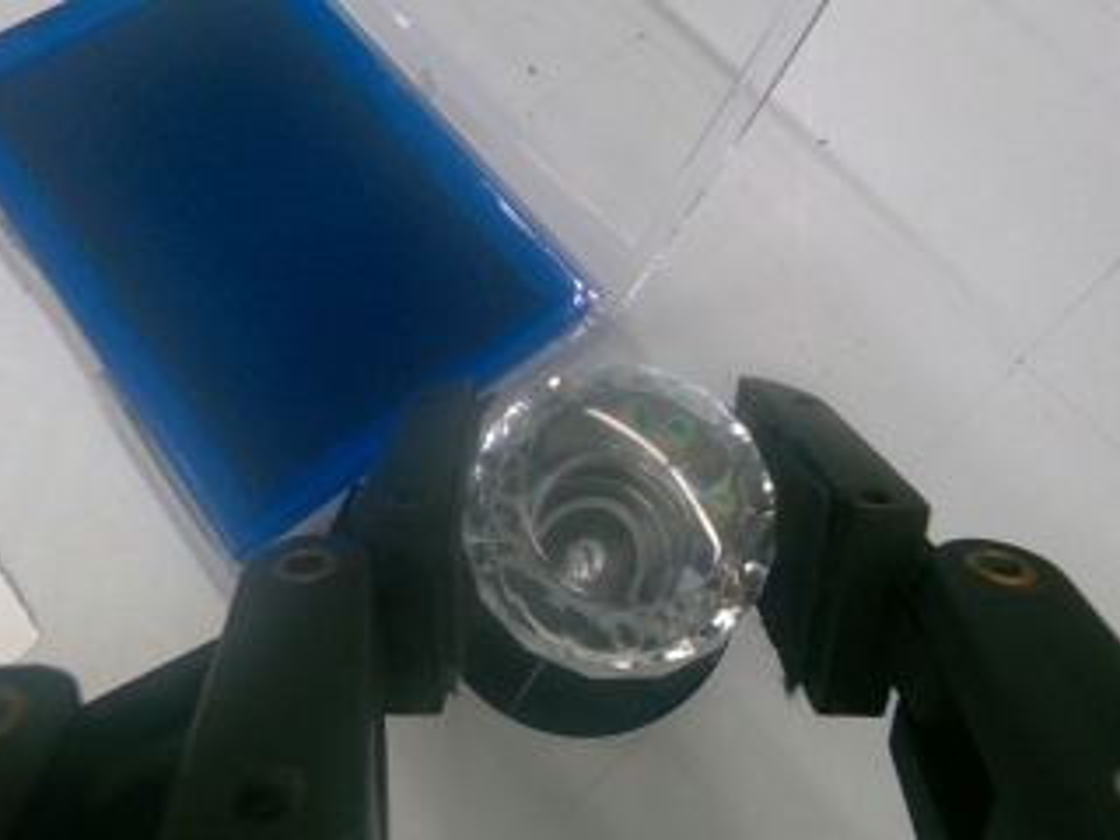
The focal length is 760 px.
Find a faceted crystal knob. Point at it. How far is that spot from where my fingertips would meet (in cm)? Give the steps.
Where the fingertips would meet: at (604, 464), depth ≈ 11.2 cm
Faceted crystal knob: at (621, 495), depth ≈ 8.9 cm
Ahead = object depth − fingertip depth = 8.9 − 11.2 = -2.3 cm
Right of the fingertips ≈ 0.0 cm
Down from the fingertips ≈ 0.2 cm
Straight-line distance = √(ahead² + right² + down²) = √((-2.3)² + 0.0² + 0.2²) = 2.3 cm
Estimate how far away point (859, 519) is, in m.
0.074
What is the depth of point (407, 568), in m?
0.076
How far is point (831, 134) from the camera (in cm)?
18.6
